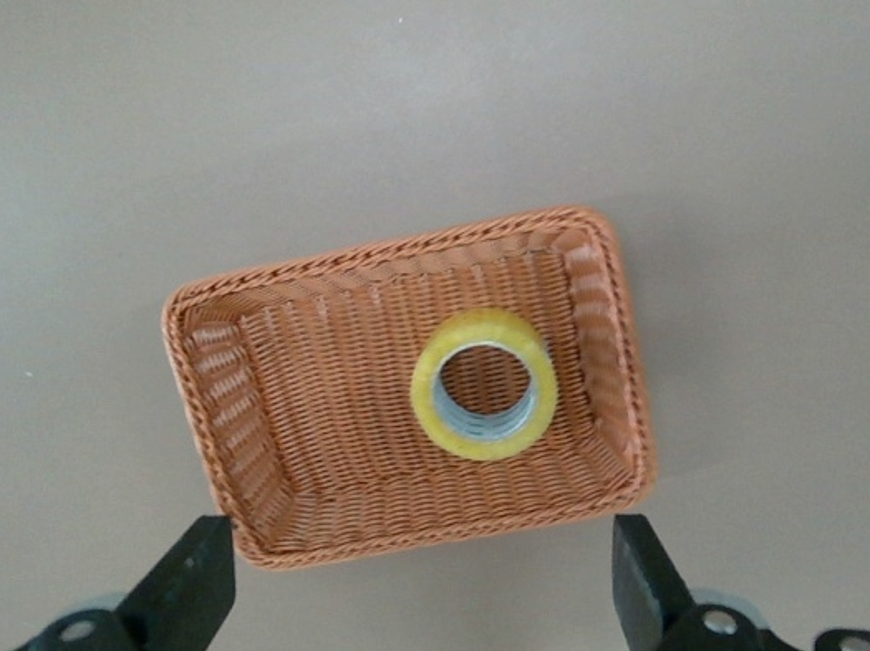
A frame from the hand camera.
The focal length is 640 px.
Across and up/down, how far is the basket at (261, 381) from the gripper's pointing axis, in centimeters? left 16 cm and down 5 cm
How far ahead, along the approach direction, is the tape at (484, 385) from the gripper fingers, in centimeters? 37 cm
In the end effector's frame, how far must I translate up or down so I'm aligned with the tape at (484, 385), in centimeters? down 5 cm
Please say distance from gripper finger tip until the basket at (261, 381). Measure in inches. 16 in
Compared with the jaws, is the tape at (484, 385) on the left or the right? right
